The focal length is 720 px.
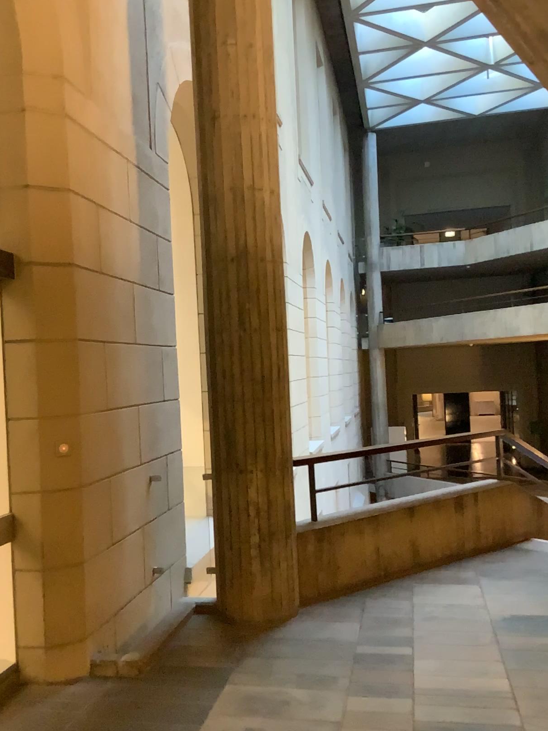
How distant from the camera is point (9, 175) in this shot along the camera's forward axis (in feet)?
12.0

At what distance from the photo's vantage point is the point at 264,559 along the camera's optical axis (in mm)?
4393

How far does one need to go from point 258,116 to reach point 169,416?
2.01 meters

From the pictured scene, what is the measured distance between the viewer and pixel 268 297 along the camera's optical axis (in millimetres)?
4434

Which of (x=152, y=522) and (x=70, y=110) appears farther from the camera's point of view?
(x=152, y=522)

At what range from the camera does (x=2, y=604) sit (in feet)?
12.2

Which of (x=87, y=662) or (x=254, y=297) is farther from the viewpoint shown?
(x=254, y=297)

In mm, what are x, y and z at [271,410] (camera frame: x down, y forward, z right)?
(273, 4434, -16)

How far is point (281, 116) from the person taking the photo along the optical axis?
4667mm

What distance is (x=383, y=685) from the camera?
136 inches

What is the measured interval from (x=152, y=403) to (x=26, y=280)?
1317 mm

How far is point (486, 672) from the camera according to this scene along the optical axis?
3560 millimetres

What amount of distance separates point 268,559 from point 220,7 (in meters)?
3.36

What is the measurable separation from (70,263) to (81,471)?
1084 millimetres

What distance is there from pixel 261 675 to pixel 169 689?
46cm

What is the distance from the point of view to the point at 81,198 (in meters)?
3.89

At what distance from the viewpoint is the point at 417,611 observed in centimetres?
447

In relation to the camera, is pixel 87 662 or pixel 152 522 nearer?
pixel 87 662

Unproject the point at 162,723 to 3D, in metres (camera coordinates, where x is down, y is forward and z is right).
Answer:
(1.56, 3.15, -0.49)

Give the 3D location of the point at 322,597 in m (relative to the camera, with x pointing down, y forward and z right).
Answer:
(1.55, 4.83, 0.32)

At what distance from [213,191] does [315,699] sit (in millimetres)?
2846
